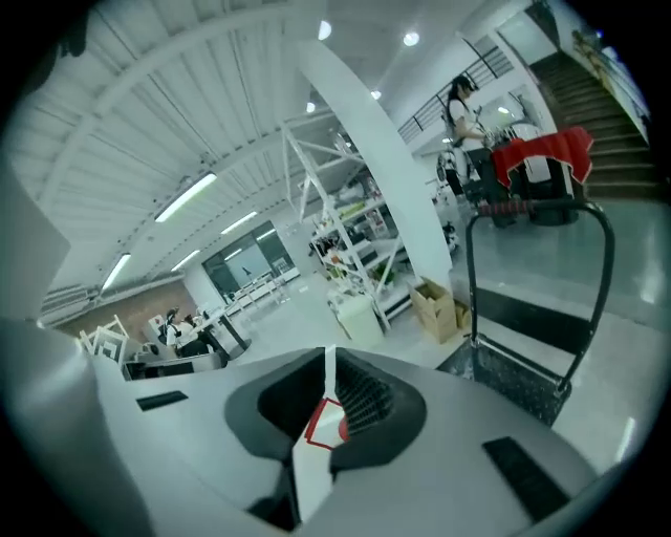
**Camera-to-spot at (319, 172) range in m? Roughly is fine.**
1.1

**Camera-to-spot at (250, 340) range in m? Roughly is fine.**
2.7

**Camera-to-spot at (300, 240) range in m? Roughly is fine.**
5.3

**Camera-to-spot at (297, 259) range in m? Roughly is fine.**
5.3

